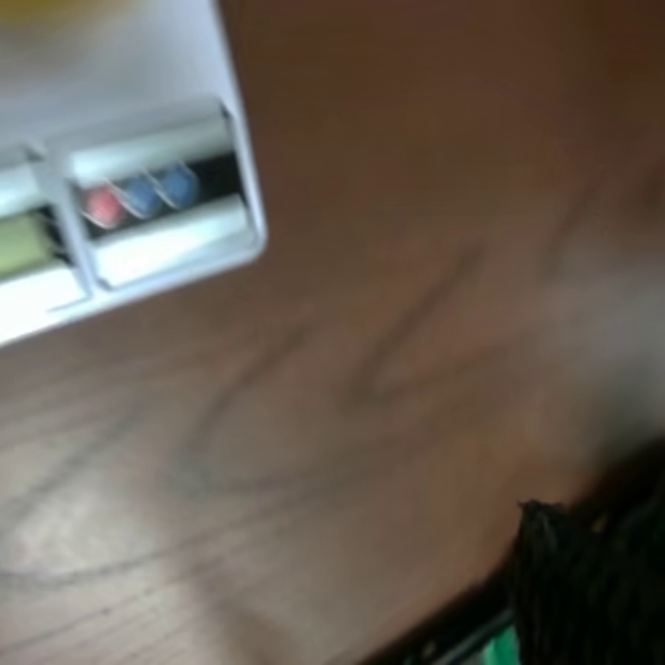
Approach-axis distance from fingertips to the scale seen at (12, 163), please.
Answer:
13.9 cm
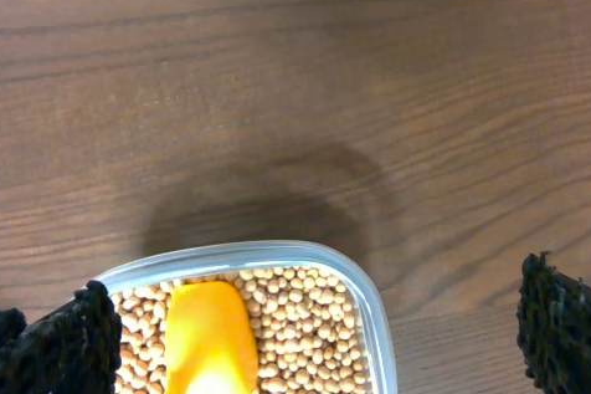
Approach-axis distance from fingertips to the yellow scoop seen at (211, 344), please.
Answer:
5.8 cm
